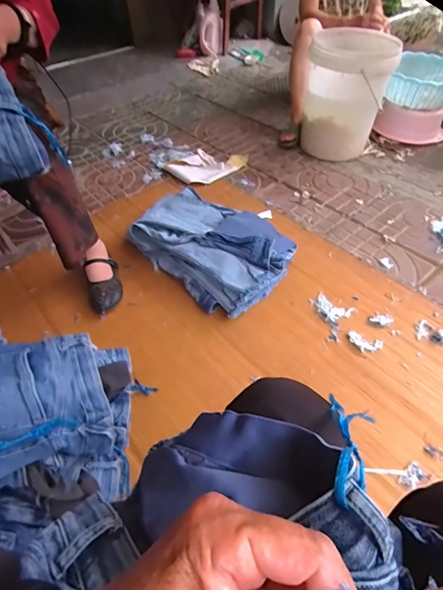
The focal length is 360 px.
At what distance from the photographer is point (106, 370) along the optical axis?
2.441 ft

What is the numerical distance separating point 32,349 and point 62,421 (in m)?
0.179

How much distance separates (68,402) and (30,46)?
87.3 centimetres

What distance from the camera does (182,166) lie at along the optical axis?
1.547 metres

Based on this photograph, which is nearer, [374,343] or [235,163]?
[374,343]

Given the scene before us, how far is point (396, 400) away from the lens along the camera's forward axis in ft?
2.441

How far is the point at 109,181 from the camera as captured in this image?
1599 mm

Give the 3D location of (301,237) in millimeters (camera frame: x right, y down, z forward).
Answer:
(255, -182, 1134)

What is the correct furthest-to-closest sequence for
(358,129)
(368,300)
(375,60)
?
(358,129) → (375,60) → (368,300)

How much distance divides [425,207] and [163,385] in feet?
3.513

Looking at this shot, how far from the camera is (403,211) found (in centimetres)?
123.3

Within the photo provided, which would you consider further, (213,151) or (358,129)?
(213,151)

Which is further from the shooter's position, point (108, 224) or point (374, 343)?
point (108, 224)

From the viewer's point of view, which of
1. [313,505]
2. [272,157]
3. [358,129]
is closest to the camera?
[313,505]

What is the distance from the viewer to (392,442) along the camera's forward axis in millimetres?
693

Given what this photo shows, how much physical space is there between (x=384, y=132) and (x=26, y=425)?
1800mm

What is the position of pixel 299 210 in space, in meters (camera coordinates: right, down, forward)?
(0.279, -0.300, 1.265)

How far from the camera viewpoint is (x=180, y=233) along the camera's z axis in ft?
3.336

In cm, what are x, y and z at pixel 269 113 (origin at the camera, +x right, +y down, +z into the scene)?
(26.3, -99.5, 195.0)

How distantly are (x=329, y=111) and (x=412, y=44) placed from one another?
2.862 ft

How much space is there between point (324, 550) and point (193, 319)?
823 millimetres

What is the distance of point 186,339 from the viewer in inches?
35.49

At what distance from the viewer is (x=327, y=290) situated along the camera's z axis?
38.37 inches
